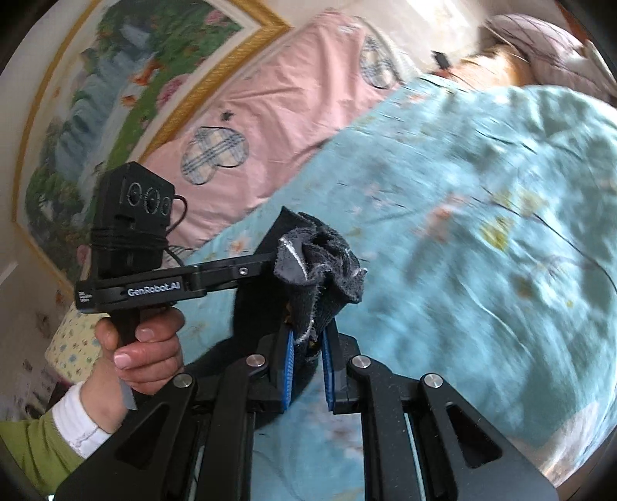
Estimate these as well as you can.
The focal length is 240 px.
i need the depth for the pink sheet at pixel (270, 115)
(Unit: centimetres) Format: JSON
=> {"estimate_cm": 58}
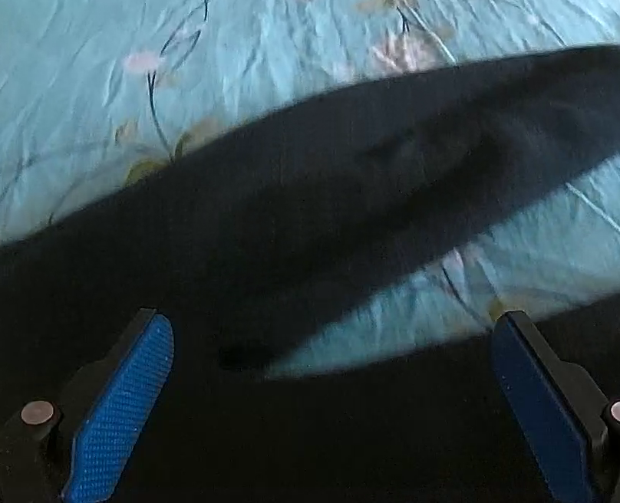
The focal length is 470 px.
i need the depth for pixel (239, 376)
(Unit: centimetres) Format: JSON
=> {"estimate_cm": 18}
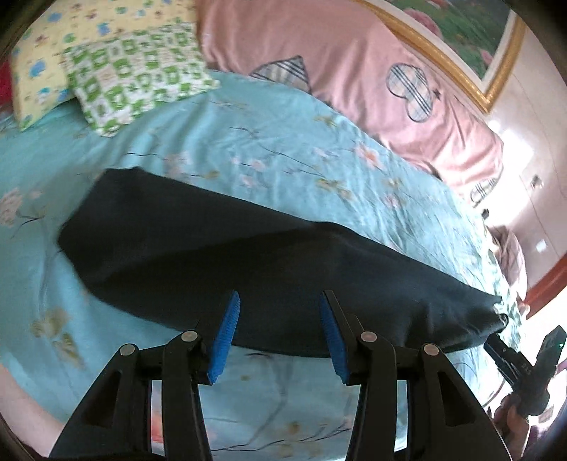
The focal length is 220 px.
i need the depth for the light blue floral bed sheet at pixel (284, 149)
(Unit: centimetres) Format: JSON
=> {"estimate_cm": 38}
